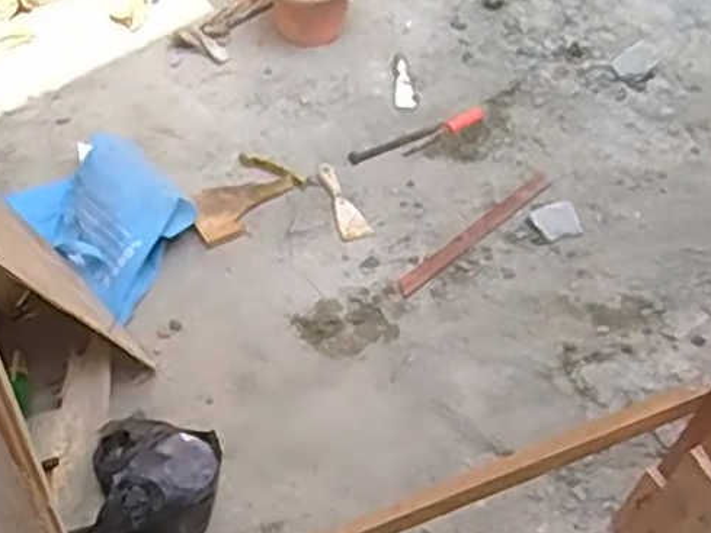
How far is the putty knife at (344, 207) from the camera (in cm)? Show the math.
Edge pixels: (318, 166), (364, 238)
Actual size parallel to the image plane ≈ 17.8 cm
Size in pixels = √((364 − 318)² + (238 − 166)²) = 85 px
Focal length ≈ 890 px
Distance = focal length × actual size / size in pixels = 890 × 17.8 / 85 = 186.4 cm
